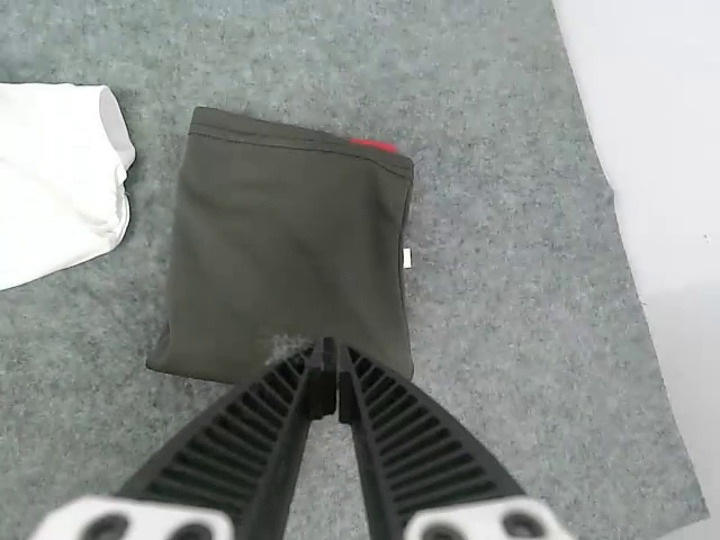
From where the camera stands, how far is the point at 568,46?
1.649 ft

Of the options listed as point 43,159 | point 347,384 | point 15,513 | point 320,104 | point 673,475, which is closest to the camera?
point 347,384

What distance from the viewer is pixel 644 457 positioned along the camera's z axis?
0.437 meters

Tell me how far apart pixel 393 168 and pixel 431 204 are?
0.078 metres

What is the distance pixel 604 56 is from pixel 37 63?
0.459 meters

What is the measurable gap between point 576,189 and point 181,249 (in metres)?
0.351

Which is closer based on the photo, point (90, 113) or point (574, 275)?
point (90, 113)

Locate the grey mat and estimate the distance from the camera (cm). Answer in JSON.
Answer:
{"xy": [506, 281], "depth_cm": 42.1}

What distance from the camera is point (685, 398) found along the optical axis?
1.479 feet

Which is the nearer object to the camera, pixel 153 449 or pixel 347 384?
pixel 347 384

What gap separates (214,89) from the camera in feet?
1.182

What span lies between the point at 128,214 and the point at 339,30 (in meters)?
0.220

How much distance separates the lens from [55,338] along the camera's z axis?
0.295 metres

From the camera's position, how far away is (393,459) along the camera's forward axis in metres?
0.090

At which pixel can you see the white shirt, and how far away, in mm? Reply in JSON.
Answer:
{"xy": [57, 180], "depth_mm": 311}

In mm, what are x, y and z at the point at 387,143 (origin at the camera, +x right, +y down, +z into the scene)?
(13, -101, 403)

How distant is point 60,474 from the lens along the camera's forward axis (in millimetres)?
282

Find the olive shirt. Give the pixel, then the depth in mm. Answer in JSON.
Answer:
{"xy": [293, 259], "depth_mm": 312}

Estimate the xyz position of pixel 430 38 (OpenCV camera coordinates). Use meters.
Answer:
(0.052, -0.202, 0.442)

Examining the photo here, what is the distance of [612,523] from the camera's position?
41.1cm
